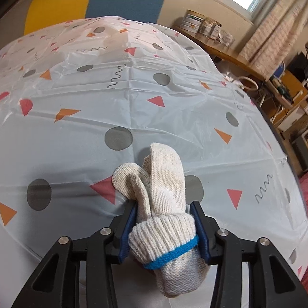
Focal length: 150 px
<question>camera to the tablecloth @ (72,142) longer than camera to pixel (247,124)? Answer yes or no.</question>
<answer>no</answer>
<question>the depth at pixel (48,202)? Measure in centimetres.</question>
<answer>Roughly 10.0 cm.</answer>
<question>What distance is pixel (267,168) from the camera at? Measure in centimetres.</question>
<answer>The camera is 19.2 cm from pixel (267,168).</answer>
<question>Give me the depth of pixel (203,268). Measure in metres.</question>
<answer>Depth: 0.062 m.</answer>
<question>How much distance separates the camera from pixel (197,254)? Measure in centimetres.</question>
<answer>Maybe 6.7 cm.</answer>
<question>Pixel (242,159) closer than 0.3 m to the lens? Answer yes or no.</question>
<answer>yes</answer>
